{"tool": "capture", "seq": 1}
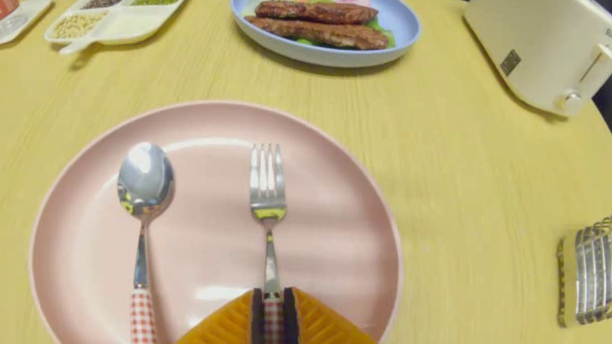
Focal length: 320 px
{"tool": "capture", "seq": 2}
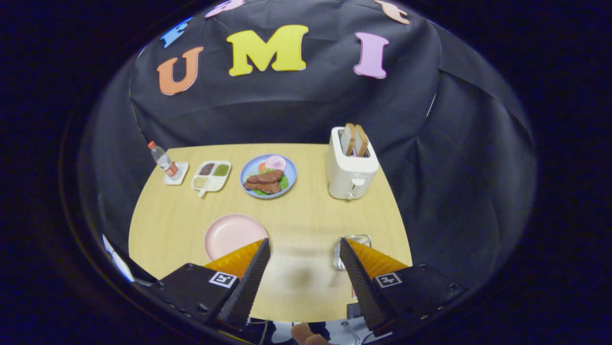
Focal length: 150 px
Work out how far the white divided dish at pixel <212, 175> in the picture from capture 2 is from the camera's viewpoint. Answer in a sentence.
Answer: The white divided dish at pixel <212, 175> in the picture from capture 2 sits 20.2 inches from the camera.
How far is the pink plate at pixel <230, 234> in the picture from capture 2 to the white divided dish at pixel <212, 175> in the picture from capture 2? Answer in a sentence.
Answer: Taking depth into account, the pink plate at pixel <230, 234> in the picture from capture 2 and the white divided dish at pixel <212, 175> in the picture from capture 2 are 11.0 inches apart.
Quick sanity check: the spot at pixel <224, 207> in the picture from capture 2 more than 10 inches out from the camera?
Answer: yes
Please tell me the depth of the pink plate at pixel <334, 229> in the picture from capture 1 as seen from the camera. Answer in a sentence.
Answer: The pink plate at pixel <334, 229> in the picture from capture 1 sits 7.2 inches from the camera.
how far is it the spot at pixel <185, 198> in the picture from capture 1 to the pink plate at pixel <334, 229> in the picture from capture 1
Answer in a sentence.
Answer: As the crow flies, the spot at pixel <185, 198> in the picture from capture 1 to the pink plate at pixel <334, 229> in the picture from capture 1 is 3.6 inches.
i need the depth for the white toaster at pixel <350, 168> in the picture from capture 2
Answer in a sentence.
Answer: Relative to the camera, the white toaster at pixel <350, 168> in the picture from capture 2 sits at a depth of 15.6 inches.
